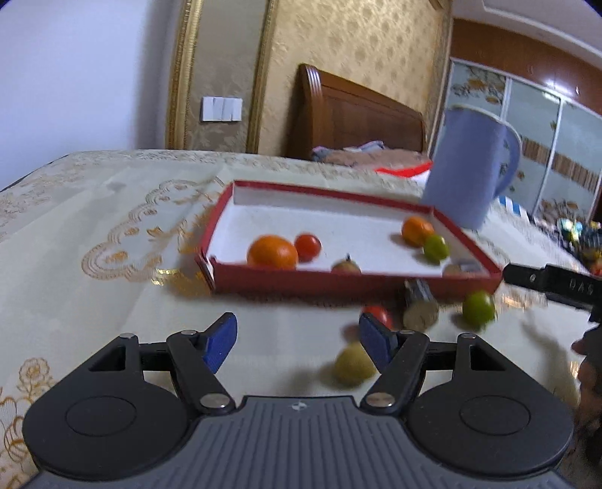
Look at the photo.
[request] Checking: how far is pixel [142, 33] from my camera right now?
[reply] 24.0 inches
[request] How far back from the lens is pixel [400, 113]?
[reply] 76.5 inches
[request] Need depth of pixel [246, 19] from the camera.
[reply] 30.6 inches
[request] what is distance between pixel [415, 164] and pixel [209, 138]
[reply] 48.4 inches
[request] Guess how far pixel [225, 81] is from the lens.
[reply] 34.1 inches
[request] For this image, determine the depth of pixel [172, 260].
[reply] 9.5 inches
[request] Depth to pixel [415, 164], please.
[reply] 61.7 inches
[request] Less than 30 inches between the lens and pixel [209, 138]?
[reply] No
